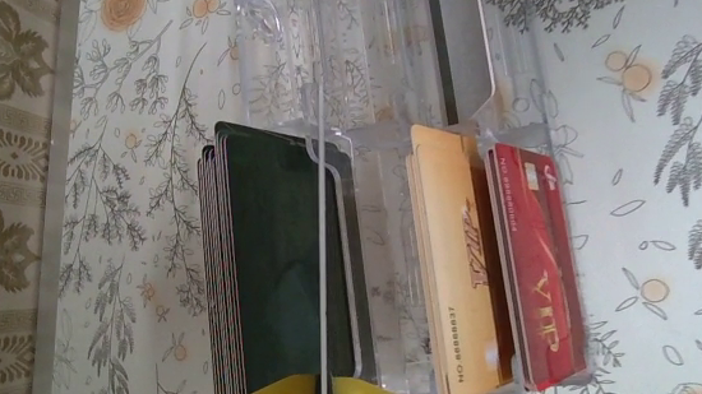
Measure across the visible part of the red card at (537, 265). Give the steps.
Physical size ≈ 8.7 cm
Opposite edges: (518, 148), (558, 384)
Size in pixels = √((558 - 518)² + (384 - 148)²) = 239 px
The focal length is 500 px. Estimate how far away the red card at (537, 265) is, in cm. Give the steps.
Distance from the camera = focal length × physical size / size in pixels = 500 × 8.7 / 239 = 18.2 cm
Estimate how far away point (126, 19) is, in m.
0.329
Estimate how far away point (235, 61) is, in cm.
29.2
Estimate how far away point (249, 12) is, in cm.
29.1
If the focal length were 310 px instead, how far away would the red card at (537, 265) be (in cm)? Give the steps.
Distance from the camera = focal length × physical size / size in pixels = 310 × 8.7 / 239 = 11.3 cm
